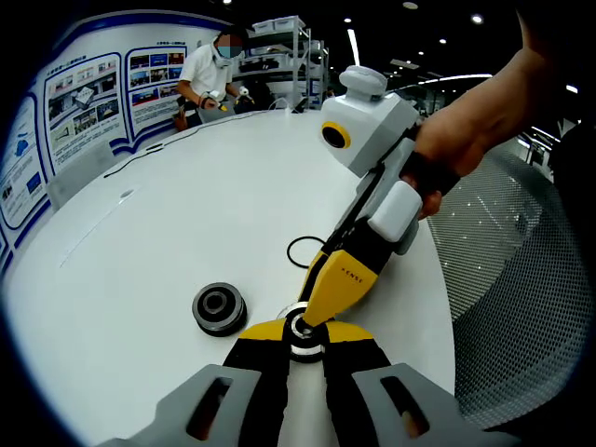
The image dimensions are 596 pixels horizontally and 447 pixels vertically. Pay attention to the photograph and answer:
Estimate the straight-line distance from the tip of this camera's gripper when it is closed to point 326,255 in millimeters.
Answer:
58

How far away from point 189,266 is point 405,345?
216 millimetres

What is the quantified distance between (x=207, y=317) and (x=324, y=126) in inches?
6.82

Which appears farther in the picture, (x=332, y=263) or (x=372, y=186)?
(x=372, y=186)

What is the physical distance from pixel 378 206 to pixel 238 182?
28.2 cm

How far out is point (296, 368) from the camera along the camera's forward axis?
0.370 ft

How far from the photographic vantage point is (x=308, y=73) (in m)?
2.29

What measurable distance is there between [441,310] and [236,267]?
20.5 centimetres

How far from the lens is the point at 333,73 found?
3792 millimetres

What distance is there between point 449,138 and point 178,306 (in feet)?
0.88

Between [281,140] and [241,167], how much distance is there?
0.23 meters

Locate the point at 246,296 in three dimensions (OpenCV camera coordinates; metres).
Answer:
(-0.049, 0.059, 0.159)

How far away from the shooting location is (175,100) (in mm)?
1718

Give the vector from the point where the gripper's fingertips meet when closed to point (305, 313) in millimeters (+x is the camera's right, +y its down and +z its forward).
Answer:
(-1, -6, -2)

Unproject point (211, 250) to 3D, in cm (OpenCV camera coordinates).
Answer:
(-10.0, 2.4, 20.1)

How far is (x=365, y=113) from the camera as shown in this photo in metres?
0.12

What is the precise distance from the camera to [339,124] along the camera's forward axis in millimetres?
133

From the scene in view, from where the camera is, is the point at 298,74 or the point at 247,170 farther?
the point at 298,74

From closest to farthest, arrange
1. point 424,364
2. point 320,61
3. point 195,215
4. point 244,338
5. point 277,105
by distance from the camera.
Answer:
point 244,338 → point 424,364 → point 195,215 → point 277,105 → point 320,61

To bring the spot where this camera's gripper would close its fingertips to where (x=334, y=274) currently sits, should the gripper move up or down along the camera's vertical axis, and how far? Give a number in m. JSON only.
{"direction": "up", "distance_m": 0.032}

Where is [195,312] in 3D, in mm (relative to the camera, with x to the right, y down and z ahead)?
(-81, 64, 123)

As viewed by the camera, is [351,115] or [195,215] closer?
[351,115]

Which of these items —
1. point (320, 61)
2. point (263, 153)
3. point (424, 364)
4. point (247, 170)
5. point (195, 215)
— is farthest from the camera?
point (320, 61)

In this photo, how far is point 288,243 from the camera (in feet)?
0.69

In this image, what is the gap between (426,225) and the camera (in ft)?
0.78

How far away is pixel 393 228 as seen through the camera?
10.2 cm

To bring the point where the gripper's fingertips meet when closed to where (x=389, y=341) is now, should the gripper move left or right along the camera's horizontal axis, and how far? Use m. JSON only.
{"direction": "right", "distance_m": 0.065}
